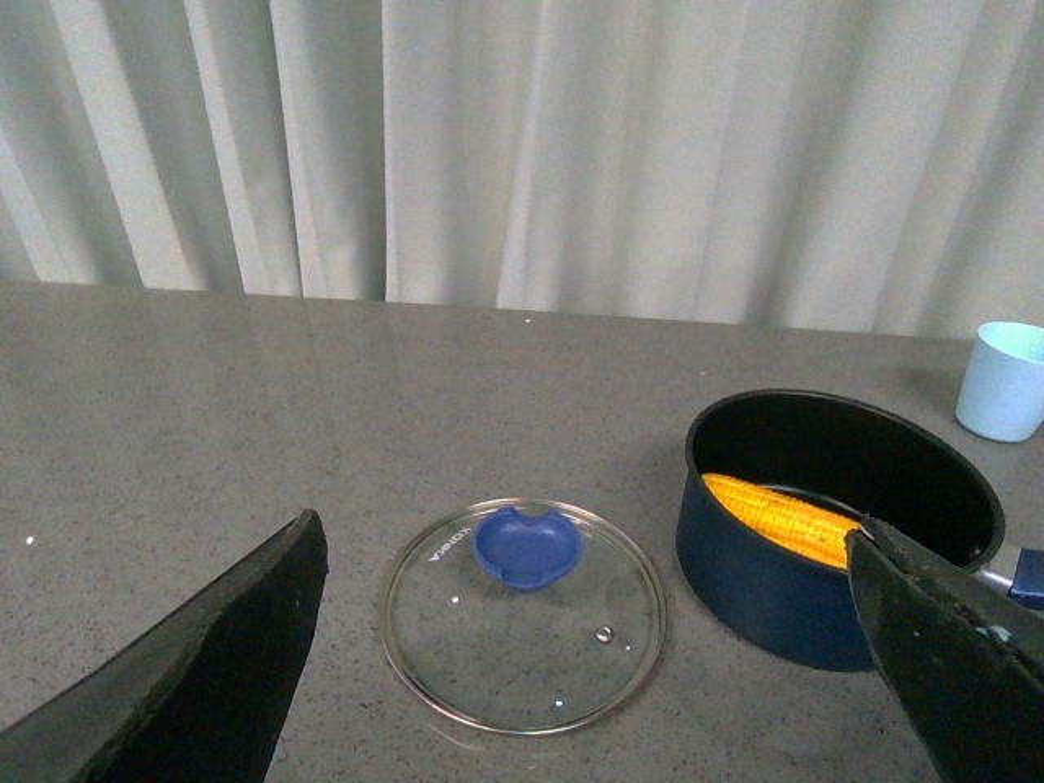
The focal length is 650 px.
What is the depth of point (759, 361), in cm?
66.2
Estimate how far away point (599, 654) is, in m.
0.36
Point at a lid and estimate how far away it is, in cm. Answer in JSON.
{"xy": [524, 612], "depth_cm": 38.5}
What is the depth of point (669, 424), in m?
0.56
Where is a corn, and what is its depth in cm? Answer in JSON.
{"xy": [791, 522], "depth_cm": 36.6}
